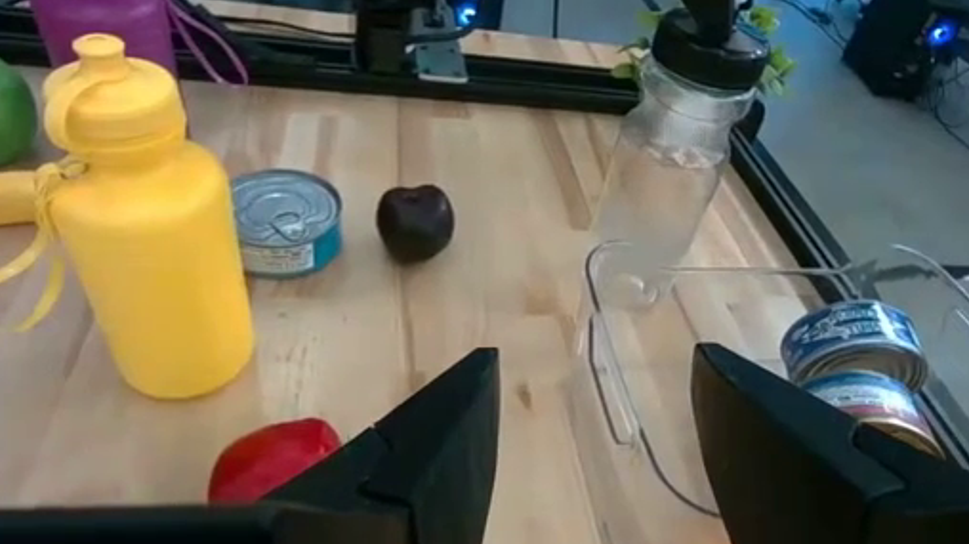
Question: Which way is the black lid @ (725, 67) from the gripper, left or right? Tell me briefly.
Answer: Easy: right.

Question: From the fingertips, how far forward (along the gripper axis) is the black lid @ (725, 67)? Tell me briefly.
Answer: 267 mm or so.

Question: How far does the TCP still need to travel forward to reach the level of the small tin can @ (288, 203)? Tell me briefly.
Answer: 328 mm.

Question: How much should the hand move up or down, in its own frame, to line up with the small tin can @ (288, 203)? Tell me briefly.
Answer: Go 50 mm down.

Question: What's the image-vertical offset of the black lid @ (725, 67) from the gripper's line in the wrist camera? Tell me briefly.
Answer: Moving 42 mm up aligns it.

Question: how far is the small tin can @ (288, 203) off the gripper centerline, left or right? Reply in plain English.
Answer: Roughly 195 mm to the left for the small tin can @ (288, 203).

